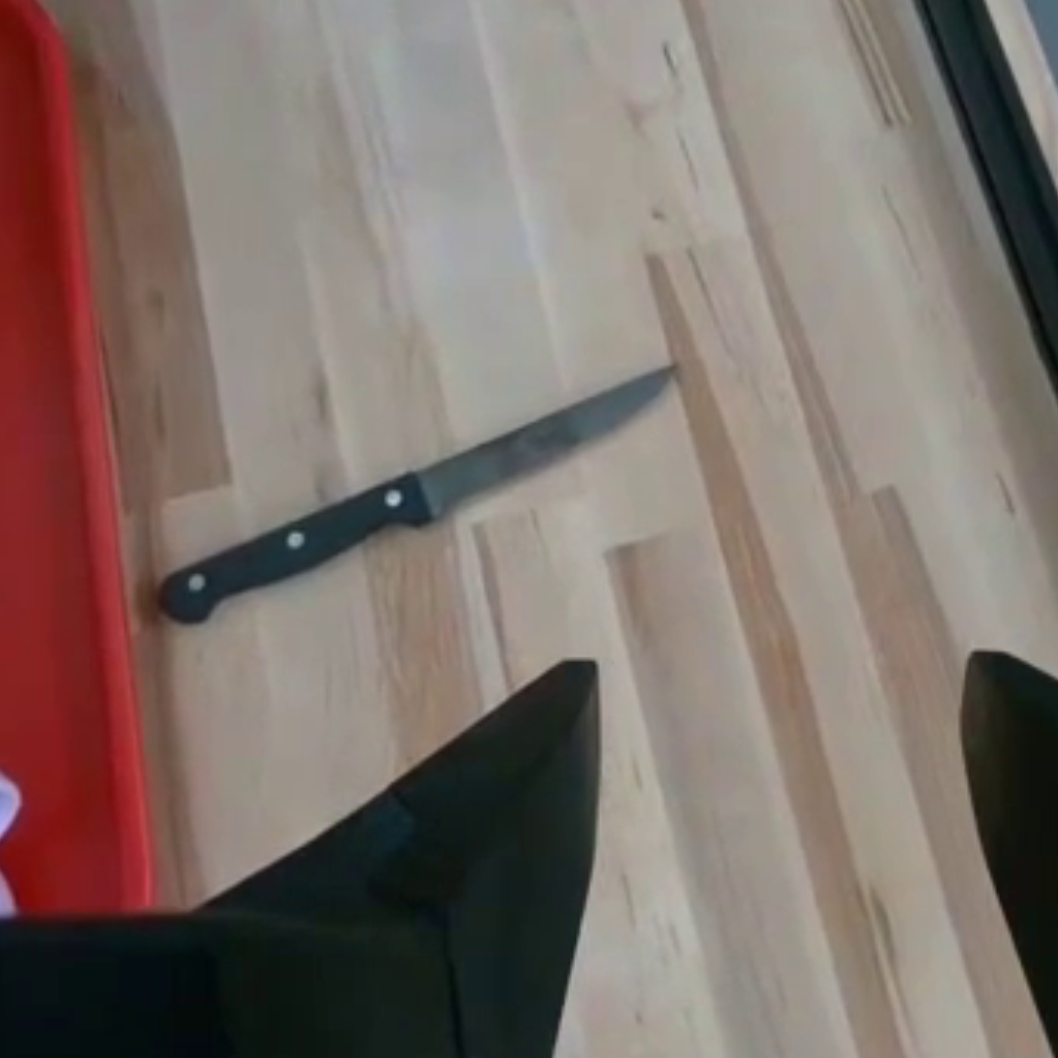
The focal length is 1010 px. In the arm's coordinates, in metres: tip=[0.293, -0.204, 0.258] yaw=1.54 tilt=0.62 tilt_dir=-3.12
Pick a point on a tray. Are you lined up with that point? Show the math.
Tray: pixel (48, 429)
Spot straight below the gripper: (736, 767)
Gap right in the image ≈ -0.271 m
Gap up in the image ≈ 0.127 m
Image right, in the arm's axes = (cos(yaw), sin(yaw)) = (cos(1.54), sin(1.54)) = (0.031, 1.000)
Image up, in the arm's axes = (-sin(yaw), cos(yaw)) = (-1.000, 0.031)
Move = gap right * image right + gap up * image up = -0.271 * (0.031, 1.000) + 0.127 * (-1.000, 0.031) = (-0.135, -0.267) m
Goal = tip + move = (0.293, -0.204) + (-0.135, -0.267) = (0.158, -0.471) m
Distance to move = sqrt((-0.135)^2 + (-0.267)^2) = 0.299 m
Lined up (within 0.02 m)? 0.299 >= 0.02, so no
